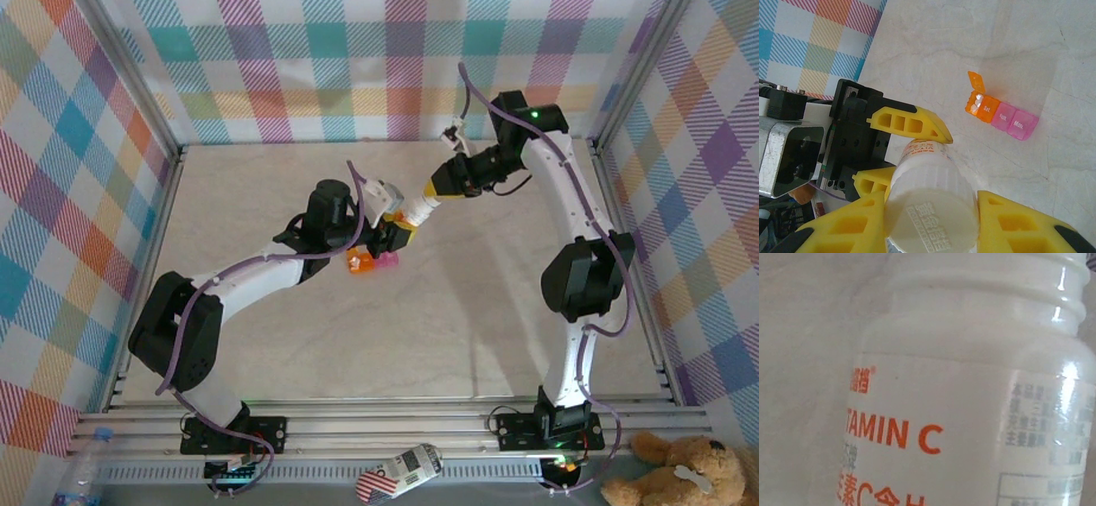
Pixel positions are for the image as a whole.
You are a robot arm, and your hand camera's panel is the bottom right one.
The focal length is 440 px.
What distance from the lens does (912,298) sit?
6.9 centimetres

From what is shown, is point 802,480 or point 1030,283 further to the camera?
point 802,480

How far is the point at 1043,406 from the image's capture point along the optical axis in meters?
0.066

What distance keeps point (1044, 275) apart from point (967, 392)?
2.2 cm

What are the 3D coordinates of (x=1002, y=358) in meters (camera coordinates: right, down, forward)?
(0.011, -0.003, 0.063)

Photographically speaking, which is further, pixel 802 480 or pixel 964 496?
pixel 802 480

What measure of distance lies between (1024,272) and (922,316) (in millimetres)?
16

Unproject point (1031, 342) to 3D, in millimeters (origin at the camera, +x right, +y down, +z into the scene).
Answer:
(15, -5, 65)

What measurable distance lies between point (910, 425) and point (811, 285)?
445 mm

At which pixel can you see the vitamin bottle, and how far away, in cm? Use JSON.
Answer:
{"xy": [967, 450], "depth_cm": 6.4}

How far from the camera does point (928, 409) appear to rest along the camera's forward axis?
2.53 inches

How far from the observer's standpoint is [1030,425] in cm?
6.5

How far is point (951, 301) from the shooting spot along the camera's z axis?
0.066m

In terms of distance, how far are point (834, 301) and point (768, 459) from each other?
0.197 metres

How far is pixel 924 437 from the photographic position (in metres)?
0.064

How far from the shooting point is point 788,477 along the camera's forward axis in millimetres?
318

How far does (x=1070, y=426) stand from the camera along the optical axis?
6.9cm
